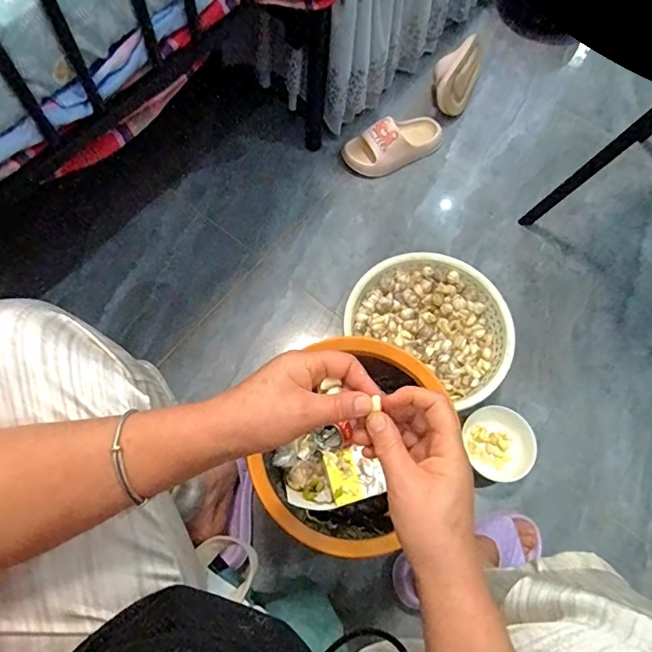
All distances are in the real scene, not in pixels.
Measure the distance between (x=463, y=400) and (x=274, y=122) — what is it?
2.410ft

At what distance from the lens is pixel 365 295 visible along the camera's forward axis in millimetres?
862

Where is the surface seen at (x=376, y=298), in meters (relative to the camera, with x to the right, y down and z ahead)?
(0.092, -0.051, 0.856)

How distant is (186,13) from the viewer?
1.944 feet

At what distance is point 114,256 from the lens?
96.9 cm

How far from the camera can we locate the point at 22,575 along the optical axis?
1.192ft

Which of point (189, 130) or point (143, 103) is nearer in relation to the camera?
point (143, 103)

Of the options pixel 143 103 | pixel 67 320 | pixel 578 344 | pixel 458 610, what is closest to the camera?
pixel 458 610

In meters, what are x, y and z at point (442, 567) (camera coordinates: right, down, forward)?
(0.076, 0.157, 0.306)

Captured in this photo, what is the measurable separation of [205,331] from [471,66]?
2.861 feet

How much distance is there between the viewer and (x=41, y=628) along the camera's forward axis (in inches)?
14.23

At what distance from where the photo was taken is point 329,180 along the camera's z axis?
1.054 metres

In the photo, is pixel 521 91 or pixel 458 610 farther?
pixel 521 91

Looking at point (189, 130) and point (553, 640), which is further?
point (189, 130)

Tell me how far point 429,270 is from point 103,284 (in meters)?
0.643

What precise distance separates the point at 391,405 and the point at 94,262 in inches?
32.64

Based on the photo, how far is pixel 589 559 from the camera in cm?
53.5

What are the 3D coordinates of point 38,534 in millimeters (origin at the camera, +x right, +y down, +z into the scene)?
(-194, 141, 317)

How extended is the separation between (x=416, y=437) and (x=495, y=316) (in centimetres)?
54.9

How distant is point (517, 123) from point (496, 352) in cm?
61.8

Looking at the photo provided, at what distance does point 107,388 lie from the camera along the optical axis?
40.8 cm

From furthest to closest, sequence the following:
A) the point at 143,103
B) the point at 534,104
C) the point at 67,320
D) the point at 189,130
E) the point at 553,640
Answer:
the point at 534,104, the point at 189,130, the point at 143,103, the point at 67,320, the point at 553,640

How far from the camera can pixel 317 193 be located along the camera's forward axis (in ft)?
3.405
